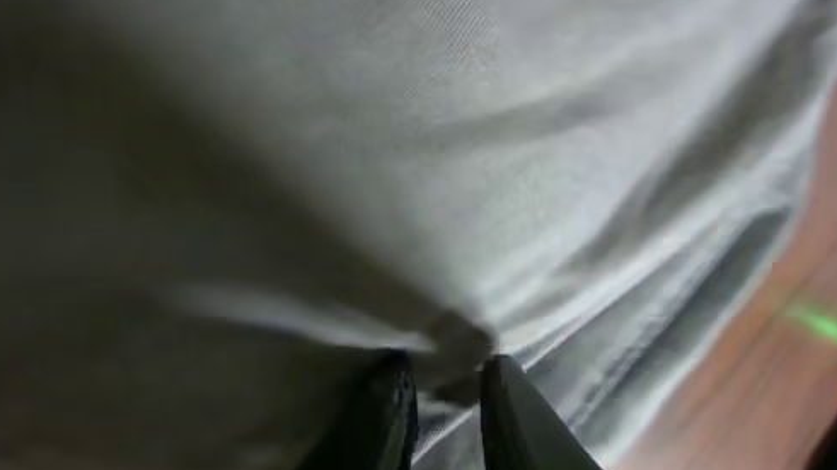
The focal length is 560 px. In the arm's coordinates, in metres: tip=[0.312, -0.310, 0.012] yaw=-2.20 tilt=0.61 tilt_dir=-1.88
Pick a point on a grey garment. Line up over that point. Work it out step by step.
Grey garment: pixel (333, 120)
Going straight down, the gripper lands at: (386, 330)
Error right in the image ≈ -0.010 m
Error up in the image ≈ 0.044 m
Image right, in the arm's axes = (cos(yaw), sin(yaw)) = (cos(-2.20), sin(-2.20)) = (-0.589, -0.808)
Image up, in the arm's axes = (-sin(yaw), cos(yaw)) = (0.808, -0.589)
Move = error right × image right + error up × image up = -0.010 × (-0.589, -0.808) + 0.044 × (0.808, -0.589) = (0.041, -0.018) m
Target = tip + move = (0.312, -0.310) + (0.041, -0.018) = (0.353, -0.328) m
Length of the move = √(0.041² + (-0.018)²) = 0.045 m
Already lined up (within 0.02 m)? 0.045 ≥ 0.02, so no
